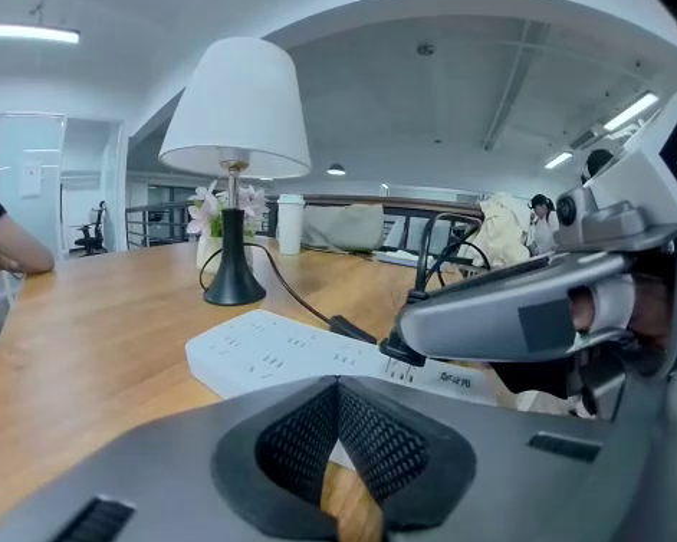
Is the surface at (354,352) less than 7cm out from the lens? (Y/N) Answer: N
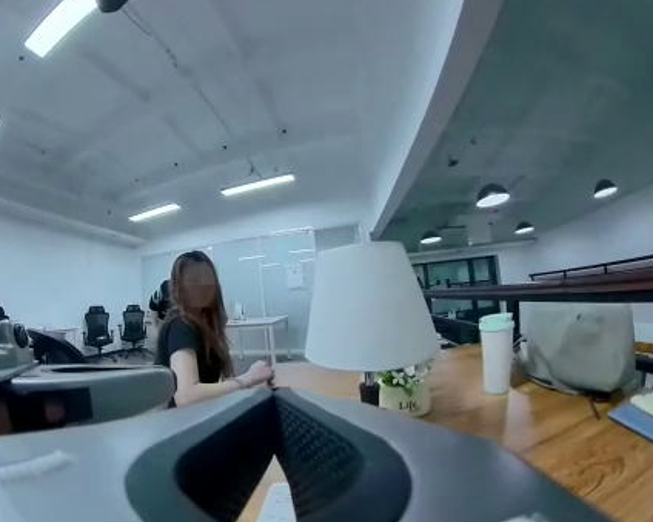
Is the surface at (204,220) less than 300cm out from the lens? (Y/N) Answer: N
